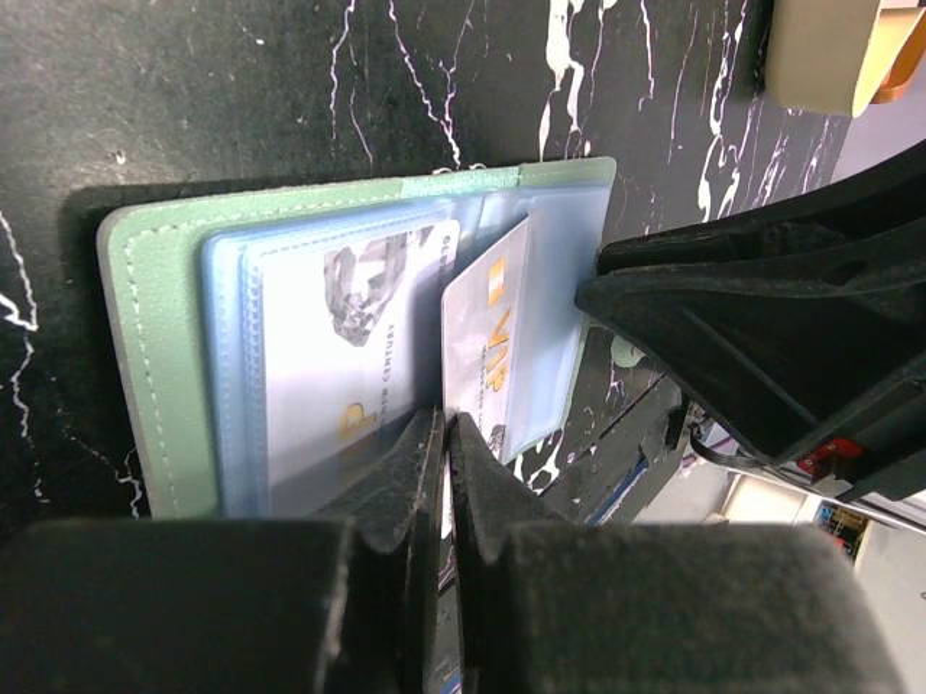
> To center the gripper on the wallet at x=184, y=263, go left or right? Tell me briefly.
Should be left.
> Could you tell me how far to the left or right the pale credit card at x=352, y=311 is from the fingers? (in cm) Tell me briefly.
Roughly 1.8 centimetres to the left.
